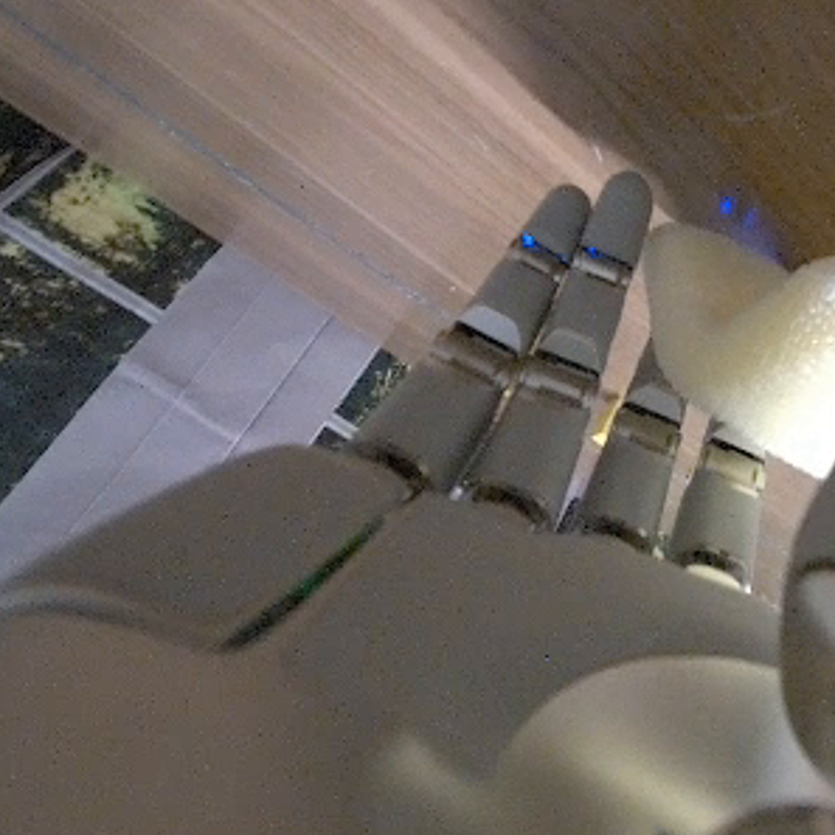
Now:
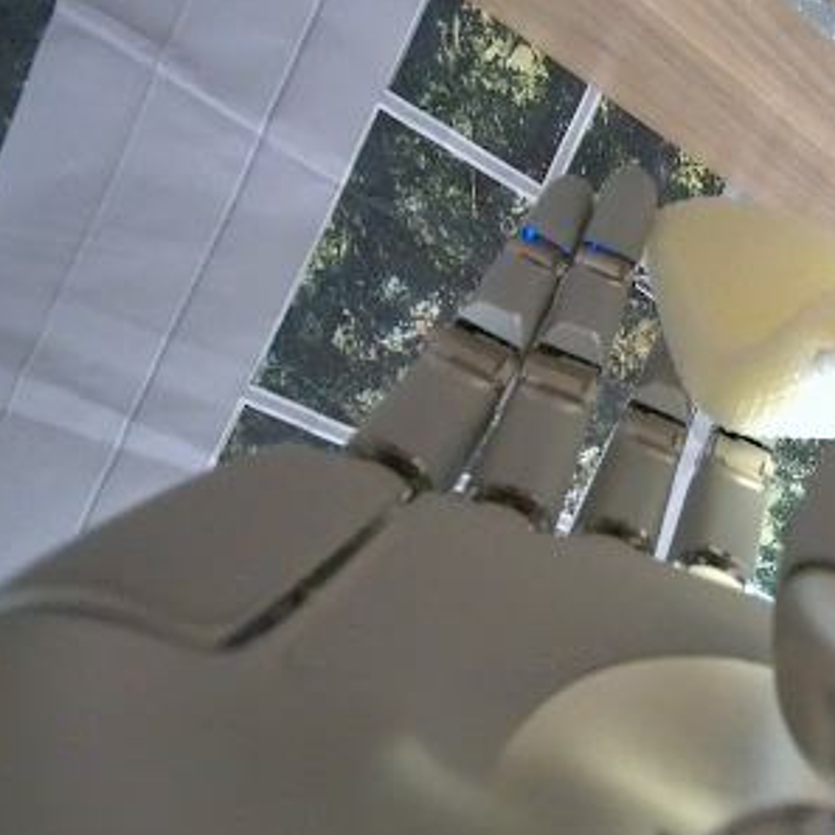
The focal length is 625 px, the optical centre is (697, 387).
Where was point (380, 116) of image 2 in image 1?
[324, 429]
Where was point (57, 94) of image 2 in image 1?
[97, 418]
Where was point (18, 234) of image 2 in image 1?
[32, 512]
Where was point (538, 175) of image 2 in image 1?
hidden
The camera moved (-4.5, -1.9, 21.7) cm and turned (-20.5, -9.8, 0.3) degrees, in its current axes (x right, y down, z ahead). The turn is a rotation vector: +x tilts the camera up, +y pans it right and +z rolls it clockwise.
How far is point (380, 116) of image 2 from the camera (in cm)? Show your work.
In image 1: (324, 429)
Lens distortion: small, but non-square pixels can throw off triangulation
Estimated depth ≈ 40.4 cm
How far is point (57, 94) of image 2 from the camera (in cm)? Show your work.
In image 1: (97, 418)
Lens distortion: small, but non-square pixels can throw off triangulation
Estimated depth ≈ 34.7 cm
